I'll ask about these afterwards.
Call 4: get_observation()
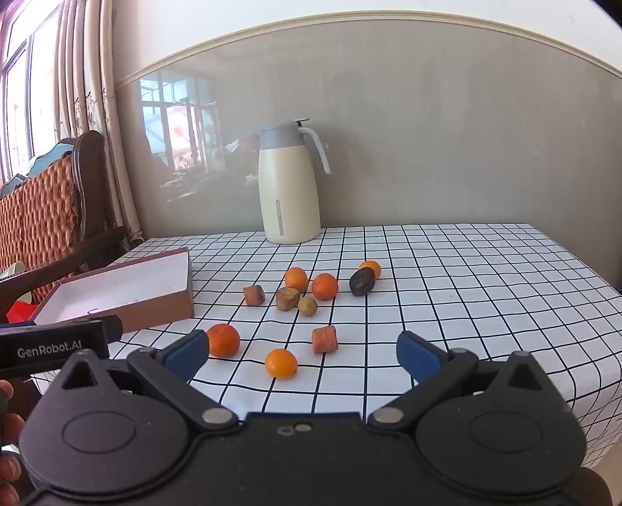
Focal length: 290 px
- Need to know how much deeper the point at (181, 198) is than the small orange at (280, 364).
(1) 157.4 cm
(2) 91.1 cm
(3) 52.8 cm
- 3
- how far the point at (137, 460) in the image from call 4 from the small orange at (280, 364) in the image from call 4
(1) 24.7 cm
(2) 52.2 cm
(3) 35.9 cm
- 1
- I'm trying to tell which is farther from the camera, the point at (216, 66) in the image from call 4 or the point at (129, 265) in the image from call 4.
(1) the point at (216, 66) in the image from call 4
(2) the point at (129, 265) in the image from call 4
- 1
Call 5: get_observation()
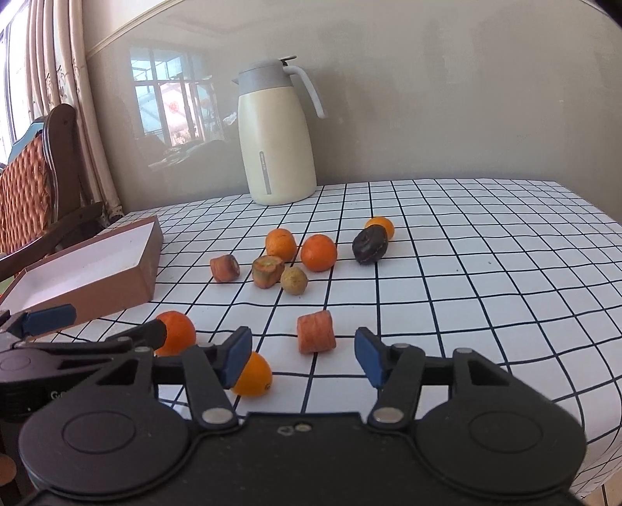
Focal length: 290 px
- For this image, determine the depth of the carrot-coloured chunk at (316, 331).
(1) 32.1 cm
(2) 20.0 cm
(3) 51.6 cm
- 2
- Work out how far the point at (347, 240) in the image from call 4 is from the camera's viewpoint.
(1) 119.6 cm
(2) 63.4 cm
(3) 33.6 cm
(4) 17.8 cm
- 2
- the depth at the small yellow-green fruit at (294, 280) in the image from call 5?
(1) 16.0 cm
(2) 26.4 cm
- 2
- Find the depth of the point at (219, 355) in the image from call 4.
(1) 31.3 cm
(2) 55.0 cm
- 1
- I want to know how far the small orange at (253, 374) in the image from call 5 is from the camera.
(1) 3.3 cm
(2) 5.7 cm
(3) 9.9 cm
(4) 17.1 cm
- 4
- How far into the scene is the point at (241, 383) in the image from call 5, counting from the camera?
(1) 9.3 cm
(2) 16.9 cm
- 2
